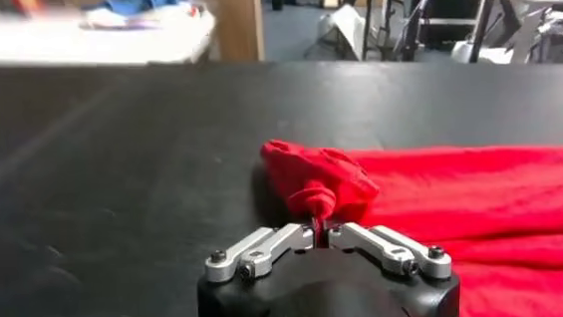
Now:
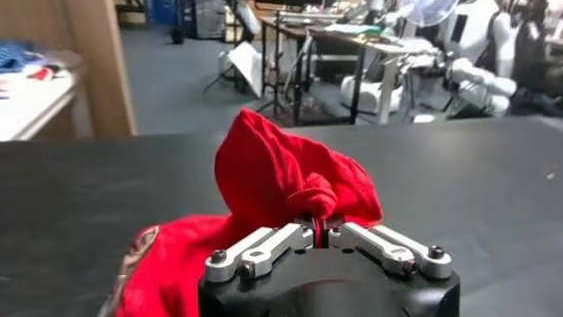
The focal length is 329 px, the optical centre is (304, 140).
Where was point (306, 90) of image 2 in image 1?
[412, 55]
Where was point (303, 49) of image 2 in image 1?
[419, 5]
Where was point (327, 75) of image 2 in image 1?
[433, 41]
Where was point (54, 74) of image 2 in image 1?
[201, 13]
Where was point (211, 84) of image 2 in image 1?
[311, 47]
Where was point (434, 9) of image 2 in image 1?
out of view
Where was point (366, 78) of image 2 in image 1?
[485, 42]
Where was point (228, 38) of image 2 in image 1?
[327, 3]
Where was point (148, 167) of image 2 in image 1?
[316, 88]
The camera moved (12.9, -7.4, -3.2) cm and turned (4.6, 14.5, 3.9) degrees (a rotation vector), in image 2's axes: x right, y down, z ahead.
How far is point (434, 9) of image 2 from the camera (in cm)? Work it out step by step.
In image 1: out of view, so can't triangulate
Estimated depth: about 153.8 cm
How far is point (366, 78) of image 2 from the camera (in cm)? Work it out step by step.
In image 1: (485, 42)
Lens distortion: small
Without the rotation = (485, 42) rotated by (-4.6, -14.5, -3.9) degrees = (380, 70)
Parallax in x = 380 - 366 = 14 px
Pixels from centre = 380 - 304 = 76 px
Depth = (focal length * move right - pixels from centre * move ahead) / parallax = (329 * 12.9 - 76 * (-3.2)) / 14 = (4244.1 - (-243.2)) / 14 = 4487.3 / 14 = 320.5 cm
